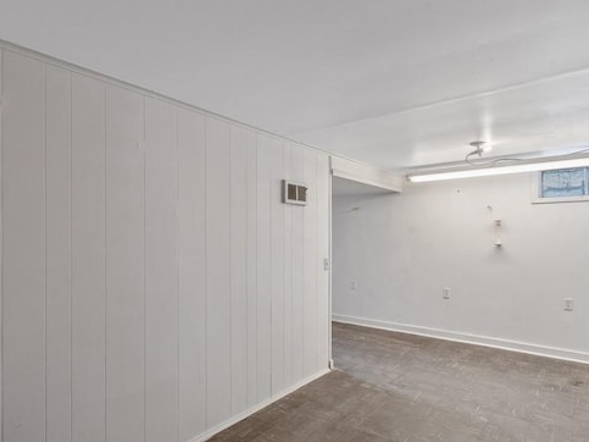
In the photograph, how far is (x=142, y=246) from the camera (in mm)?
2156

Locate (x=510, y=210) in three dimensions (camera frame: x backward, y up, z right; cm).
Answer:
(-432, 12, 262)

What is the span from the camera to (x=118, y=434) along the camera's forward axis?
201 cm

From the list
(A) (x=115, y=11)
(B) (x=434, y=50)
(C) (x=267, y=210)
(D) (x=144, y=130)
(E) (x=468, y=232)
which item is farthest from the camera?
(E) (x=468, y=232)

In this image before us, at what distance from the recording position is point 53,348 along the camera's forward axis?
1778 millimetres

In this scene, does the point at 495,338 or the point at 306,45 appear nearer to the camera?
the point at 306,45

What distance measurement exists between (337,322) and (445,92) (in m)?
4.33

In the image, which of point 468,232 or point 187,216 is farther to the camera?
point 468,232

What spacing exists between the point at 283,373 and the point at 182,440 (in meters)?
1.04

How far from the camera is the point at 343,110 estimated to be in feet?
8.16

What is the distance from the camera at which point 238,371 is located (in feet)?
8.93

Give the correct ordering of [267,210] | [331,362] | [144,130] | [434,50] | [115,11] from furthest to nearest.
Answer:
[331,362], [267,210], [144,130], [434,50], [115,11]

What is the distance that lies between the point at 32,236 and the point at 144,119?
887mm

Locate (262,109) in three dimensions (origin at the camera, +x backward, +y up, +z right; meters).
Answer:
(-2.48, 0.75, -0.21)

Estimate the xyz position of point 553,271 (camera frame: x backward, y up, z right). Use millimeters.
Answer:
(-4026, -582, 2960)

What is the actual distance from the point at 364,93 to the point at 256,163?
3.55 feet

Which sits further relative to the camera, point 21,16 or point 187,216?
point 187,216

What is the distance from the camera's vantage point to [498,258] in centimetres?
439

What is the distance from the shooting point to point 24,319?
1691 mm

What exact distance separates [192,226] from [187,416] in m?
1.25

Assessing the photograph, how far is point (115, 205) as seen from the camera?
2042mm

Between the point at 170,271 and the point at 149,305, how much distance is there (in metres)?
0.24

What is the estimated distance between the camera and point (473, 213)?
4.58 meters
